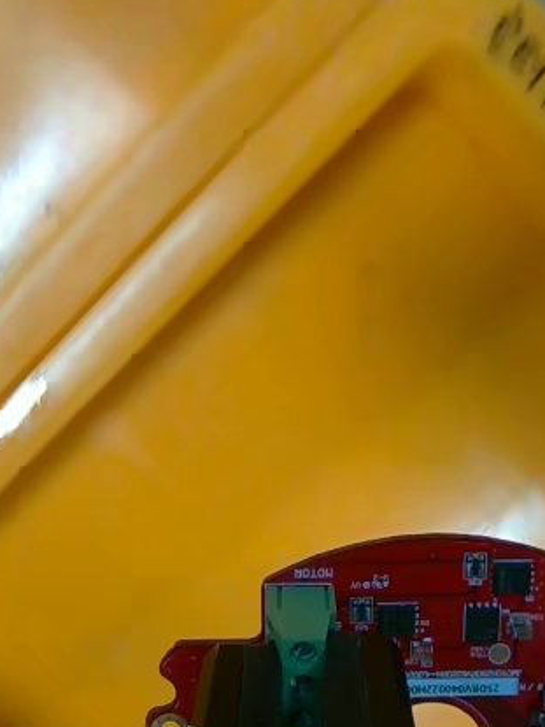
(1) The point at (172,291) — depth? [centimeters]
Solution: 15.9 cm
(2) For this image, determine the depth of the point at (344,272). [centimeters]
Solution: 22.1 cm
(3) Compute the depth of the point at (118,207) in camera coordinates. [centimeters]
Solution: 15.2 cm
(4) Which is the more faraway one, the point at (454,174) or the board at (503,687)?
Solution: the point at (454,174)
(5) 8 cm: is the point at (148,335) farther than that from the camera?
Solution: yes
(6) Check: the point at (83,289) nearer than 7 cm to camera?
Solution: no
